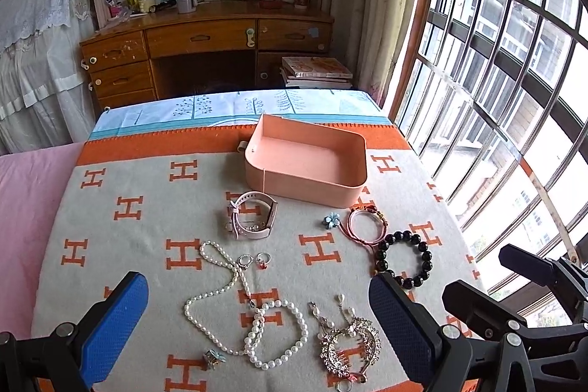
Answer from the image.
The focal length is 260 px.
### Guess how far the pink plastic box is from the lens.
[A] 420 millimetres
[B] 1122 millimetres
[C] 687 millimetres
[A]

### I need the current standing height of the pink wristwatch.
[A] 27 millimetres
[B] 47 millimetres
[A]

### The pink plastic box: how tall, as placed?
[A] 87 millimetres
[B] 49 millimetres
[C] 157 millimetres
[B]

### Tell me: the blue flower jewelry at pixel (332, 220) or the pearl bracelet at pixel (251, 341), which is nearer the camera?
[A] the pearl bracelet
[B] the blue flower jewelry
[A]

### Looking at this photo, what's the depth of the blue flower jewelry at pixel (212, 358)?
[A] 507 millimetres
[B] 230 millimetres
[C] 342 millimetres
[B]

